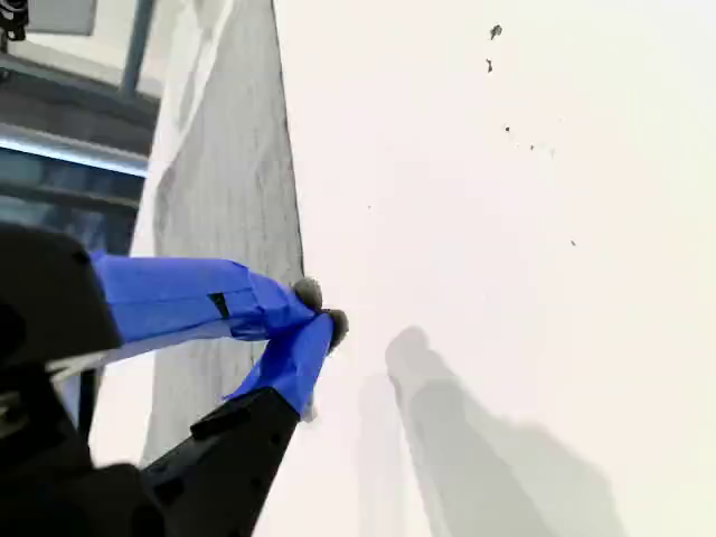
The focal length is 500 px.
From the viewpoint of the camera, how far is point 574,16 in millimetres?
122

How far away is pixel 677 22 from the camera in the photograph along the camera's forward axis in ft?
0.333

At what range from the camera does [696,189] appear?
0.094 meters

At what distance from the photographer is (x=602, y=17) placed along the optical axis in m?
0.116
